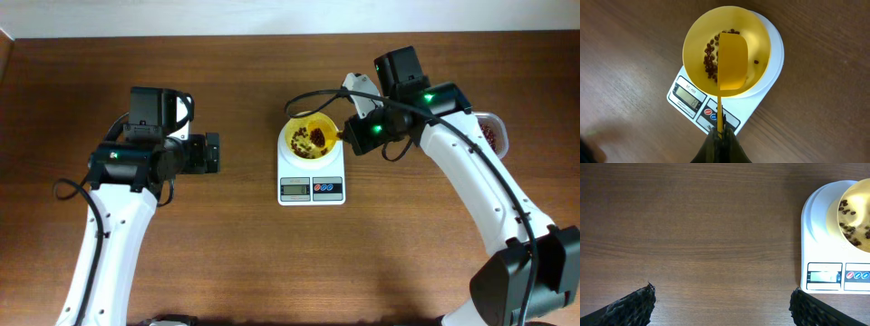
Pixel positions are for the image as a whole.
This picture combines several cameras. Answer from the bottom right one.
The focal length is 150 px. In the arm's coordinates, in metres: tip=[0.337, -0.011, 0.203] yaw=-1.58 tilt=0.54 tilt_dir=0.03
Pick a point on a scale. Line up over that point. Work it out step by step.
Scale: pixel (819, 216)
Spot straight below the gripper: (726, 269)
Offset right in the image ≈ 0.173 m
Offset up in the image ≈ 0.103 m
Image right, in the arm's axes = (cos(yaw), sin(yaw)) = (cos(-1.58), sin(-1.58)) = (-0.009, -1.000)
Image up, in the arm's axes = (-sin(yaw), cos(yaw)) = (1.000, -0.009)
Move = offset right × image right + offset up × image up = 0.173 × (-0.009, -1.000) + 0.103 × (1.000, -0.009) = (0.101, -0.174) m
Target = tip + move = (0.337, -0.011) + (0.101, -0.174) = (0.438, -0.185) m
Length of the move = √(0.101² + (-0.174)²) = 0.201 m
Lined up before moving (within 0.02 m)? 0.201 ≥ 0.02, so no
